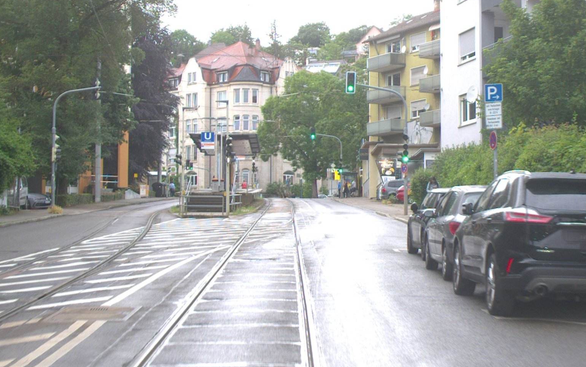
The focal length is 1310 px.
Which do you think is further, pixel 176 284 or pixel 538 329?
pixel 176 284

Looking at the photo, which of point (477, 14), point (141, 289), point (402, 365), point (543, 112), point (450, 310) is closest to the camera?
point (402, 365)

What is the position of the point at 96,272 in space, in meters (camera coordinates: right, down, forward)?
(-3.28, 1.47, 21.88)

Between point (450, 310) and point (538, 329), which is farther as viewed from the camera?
point (450, 310)

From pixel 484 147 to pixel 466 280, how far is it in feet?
101

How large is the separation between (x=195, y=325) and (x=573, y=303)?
13.8ft

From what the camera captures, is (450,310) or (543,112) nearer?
(450,310)

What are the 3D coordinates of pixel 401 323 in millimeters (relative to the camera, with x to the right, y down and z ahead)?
(1190, 1514, 14266)

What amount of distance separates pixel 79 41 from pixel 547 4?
31.8 meters

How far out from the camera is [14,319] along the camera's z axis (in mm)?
14717

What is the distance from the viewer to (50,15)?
7254 cm

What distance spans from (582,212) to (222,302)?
479 centimetres

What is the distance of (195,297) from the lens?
17.3 m

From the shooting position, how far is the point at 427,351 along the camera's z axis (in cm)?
1189

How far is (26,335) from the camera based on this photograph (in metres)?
13.2

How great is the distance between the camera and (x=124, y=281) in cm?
1998

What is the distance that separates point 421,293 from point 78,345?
713 centimetres

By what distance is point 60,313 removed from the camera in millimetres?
15051

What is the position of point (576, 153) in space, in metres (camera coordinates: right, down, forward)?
(6.57, -0.70, 30.27)

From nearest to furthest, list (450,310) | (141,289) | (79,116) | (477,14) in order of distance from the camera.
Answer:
(450,310) < (141,289) < (477,14) < (79,116)

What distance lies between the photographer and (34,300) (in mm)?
16876

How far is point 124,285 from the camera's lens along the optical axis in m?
19.0

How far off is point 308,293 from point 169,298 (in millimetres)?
2011
